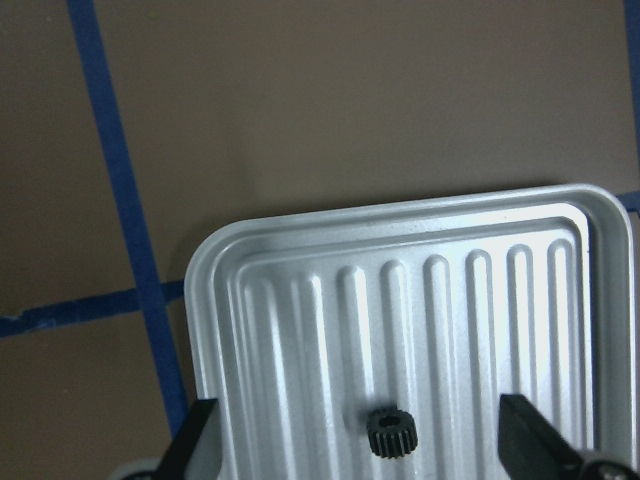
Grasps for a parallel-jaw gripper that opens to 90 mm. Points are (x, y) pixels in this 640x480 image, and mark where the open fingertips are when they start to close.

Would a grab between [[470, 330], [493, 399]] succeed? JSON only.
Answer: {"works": false, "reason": "misses"}

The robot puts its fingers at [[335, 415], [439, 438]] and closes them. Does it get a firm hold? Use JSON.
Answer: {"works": true}

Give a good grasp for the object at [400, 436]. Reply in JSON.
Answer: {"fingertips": [[377, 391], [397, 462]]}

